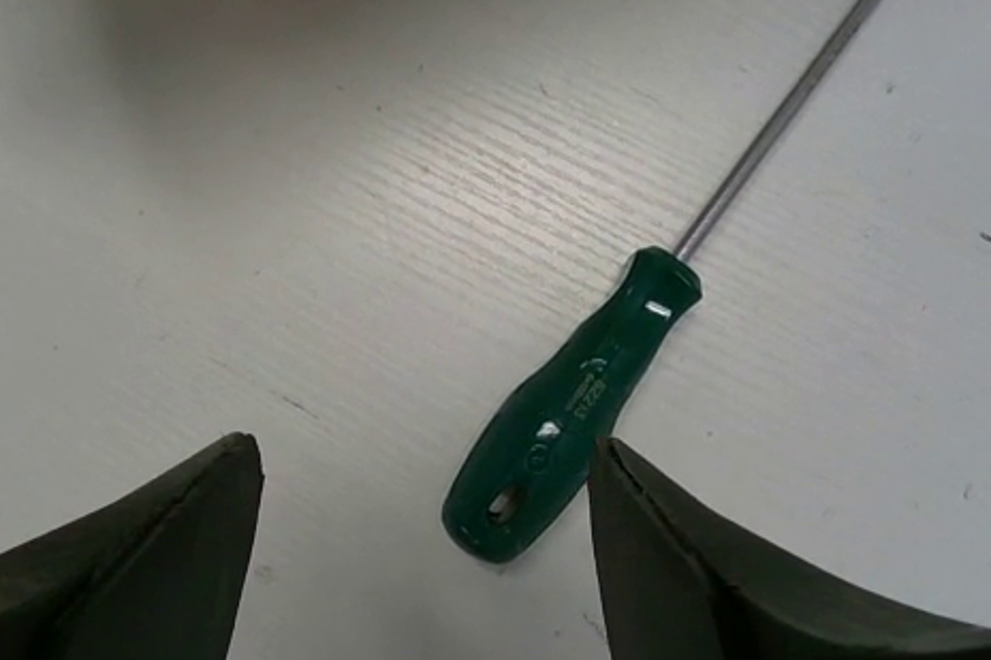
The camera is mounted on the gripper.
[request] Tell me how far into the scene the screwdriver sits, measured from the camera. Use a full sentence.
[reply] The screwdriver is at a depth of 22.2 cm.
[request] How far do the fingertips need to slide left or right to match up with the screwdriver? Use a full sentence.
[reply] With respect to the gripper tips, the lateral displacement of the screwdriver is 2.4 cm to the right.
